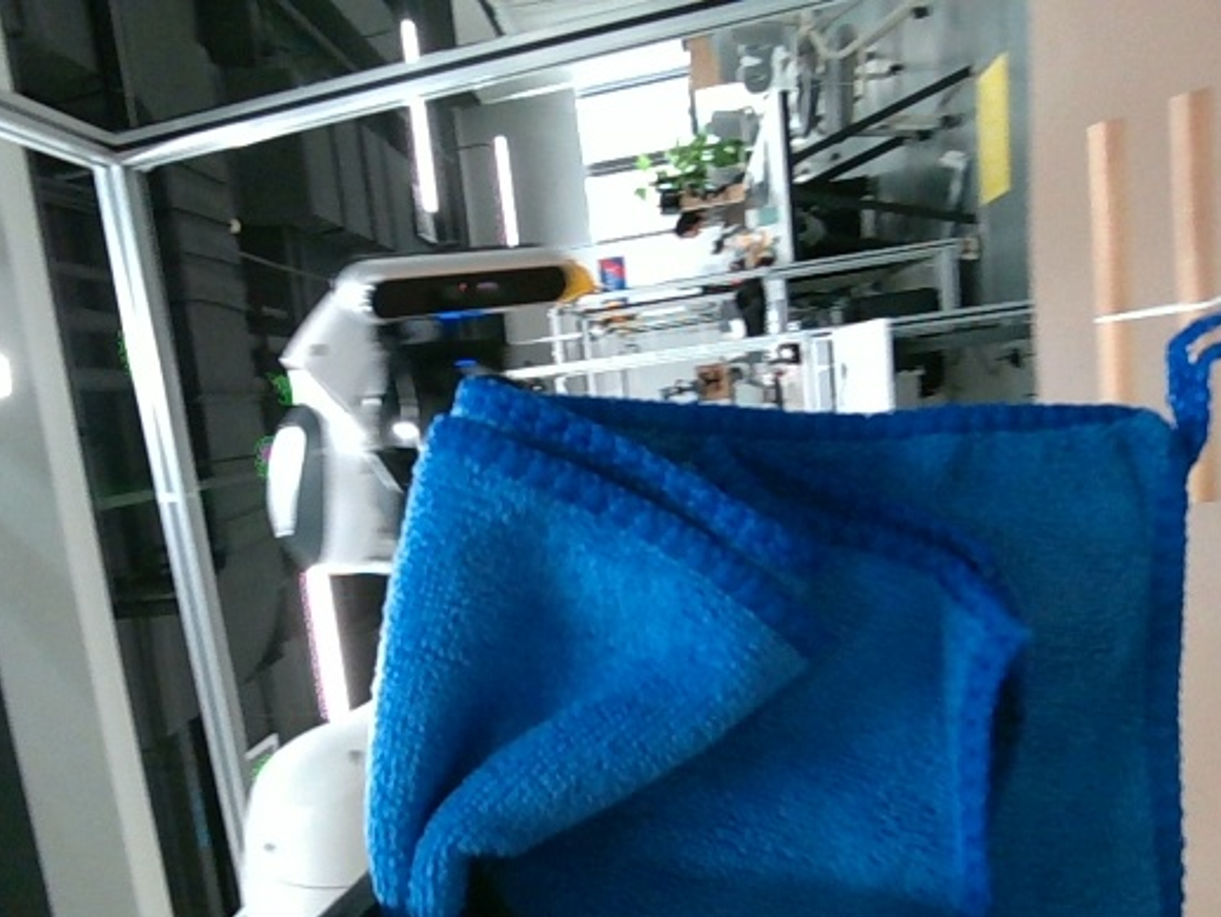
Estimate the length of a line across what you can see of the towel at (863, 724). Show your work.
Real size ~ 12.4 cm
Endpoints: (378, 724), (1177, 724)
Size in pixels = 1177 - 378 = 799 px
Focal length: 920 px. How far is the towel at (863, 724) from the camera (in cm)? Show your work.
Depth = focal length * real size / size in pixels = 920 * 12.4 / 799 = 14.3 cm
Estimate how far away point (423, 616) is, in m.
0.129
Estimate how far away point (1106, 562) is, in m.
0.139
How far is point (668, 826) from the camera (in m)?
0.133
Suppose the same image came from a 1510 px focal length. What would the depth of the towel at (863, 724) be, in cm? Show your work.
Depth = focal length * real size / size in pixels = 1510 * 12.4 / 799 = 23.4 cm
